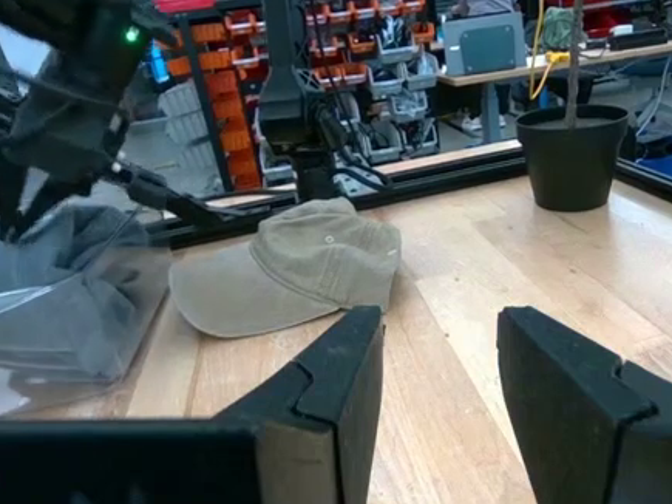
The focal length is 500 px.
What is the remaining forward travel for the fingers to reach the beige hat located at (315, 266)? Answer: 293 mm
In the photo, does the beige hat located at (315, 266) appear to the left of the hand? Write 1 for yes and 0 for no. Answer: 1
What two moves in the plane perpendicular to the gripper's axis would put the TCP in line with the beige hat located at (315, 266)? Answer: 76 mm to the left and 124 mm down
